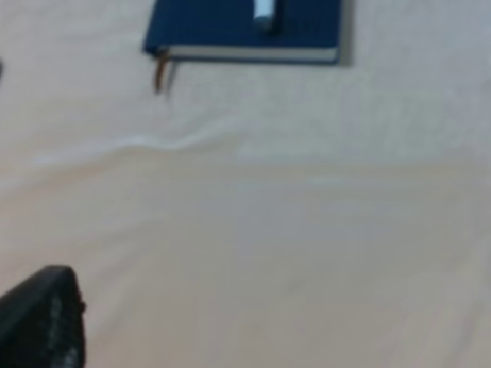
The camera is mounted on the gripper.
distance gripper fingertips→the navy notebook at x=203, y=19? Reply in plain English.
Measured at the fingertips, my distance to the navy notebook at x=203, y=19 is 0.430 m.
